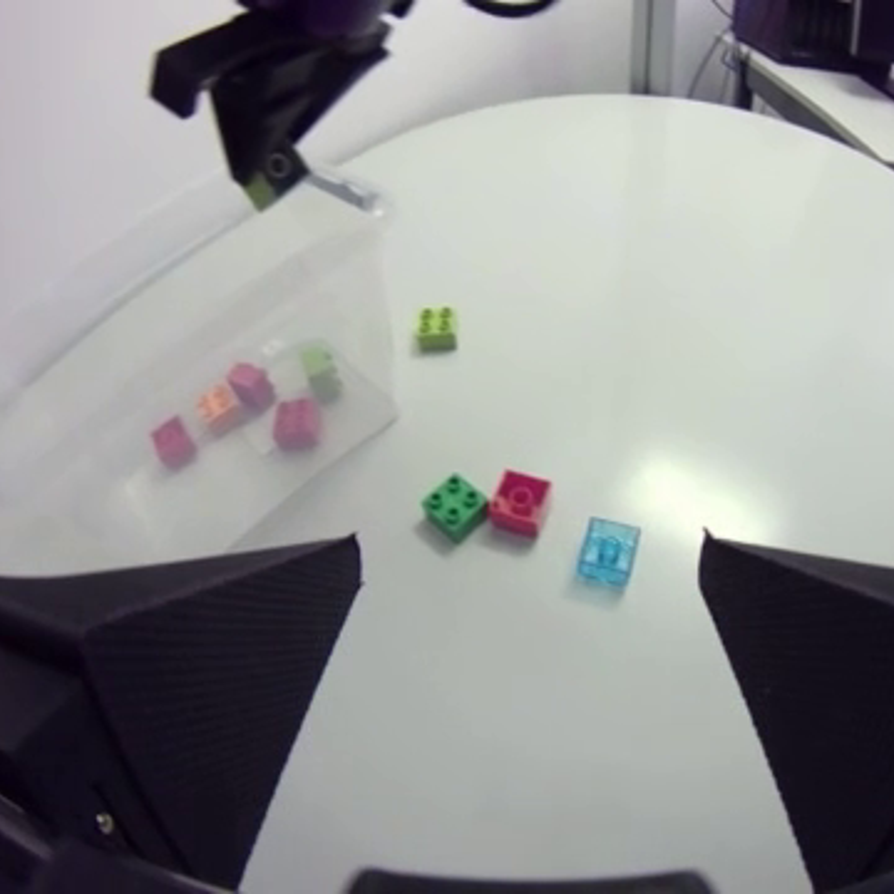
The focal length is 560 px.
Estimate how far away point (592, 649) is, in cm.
30.4
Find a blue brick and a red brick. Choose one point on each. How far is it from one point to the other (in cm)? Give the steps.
Blue brick: at (609, 557), depth: about 32.2 cm
Red brick: at (520, 505), depth: about 34.5 cm
Gap in the image plane: about 6.0 cm
Depth gap = 34.5 - 32.2 = 2.3 cm
Total distance = sqrt(gap in the image plane^2 + depth gap^2) = sqrt(6.0^2 + 2.3^2) = 6.4 cm
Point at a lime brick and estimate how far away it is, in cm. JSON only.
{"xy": [438, 324], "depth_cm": 45.4}
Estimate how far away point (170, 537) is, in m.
0.296
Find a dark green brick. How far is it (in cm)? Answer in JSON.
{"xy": [458, 505], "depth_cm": 34.9}
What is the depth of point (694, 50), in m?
1.321
